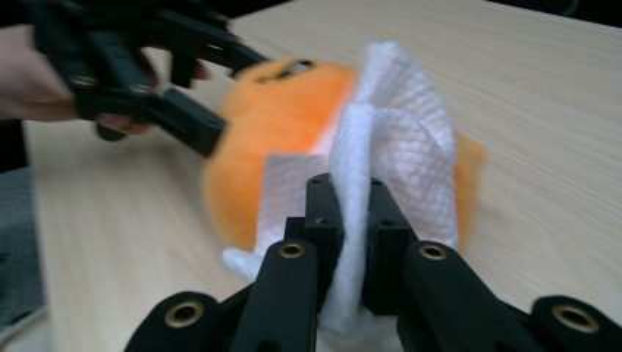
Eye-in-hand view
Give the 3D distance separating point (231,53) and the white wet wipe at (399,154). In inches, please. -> ~5.4 in
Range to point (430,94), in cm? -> ~13.5 cm
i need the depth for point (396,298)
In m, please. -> ~0.075 m
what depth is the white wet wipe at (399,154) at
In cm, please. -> ~11.0 cm
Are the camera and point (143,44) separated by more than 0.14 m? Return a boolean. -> true
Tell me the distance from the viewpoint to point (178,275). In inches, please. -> ~7.4 in
